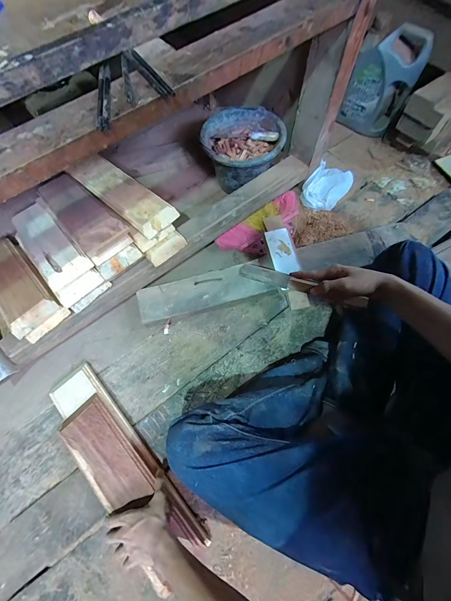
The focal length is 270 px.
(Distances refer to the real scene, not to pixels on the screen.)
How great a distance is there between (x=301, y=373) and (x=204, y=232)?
1.439ft

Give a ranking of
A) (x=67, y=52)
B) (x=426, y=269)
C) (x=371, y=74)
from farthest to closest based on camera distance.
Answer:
(x=371, y=74) > (x=426, y=269) > (x=67, y=52)

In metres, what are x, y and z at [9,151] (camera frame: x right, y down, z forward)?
(-0.284, -0.195, 0.359)

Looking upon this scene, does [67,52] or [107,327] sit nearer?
[67,52]

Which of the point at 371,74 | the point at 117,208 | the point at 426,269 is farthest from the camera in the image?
the point at 371,74

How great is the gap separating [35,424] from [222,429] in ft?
1.61

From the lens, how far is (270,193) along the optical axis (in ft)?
2.60

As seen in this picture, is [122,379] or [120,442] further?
[122,379]

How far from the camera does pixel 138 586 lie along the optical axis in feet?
1.72

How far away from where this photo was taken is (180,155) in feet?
3.17

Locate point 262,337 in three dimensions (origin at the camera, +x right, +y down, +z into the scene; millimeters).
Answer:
(97, 97, 721)

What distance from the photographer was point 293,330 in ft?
2.37

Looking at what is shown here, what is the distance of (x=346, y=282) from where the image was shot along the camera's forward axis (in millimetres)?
476

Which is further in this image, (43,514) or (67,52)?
(43,514)

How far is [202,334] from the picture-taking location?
73.4 centimetres

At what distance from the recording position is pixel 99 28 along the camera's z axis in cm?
40.5

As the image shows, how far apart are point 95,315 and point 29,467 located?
370mm

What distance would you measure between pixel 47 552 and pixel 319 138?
3.807ft

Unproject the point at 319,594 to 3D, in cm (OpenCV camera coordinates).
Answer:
(17.6, 54.9, 51.2)

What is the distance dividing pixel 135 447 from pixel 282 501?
1.076 feet

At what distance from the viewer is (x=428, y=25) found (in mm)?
742

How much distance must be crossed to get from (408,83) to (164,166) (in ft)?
2.63

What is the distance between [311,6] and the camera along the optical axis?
463 mm
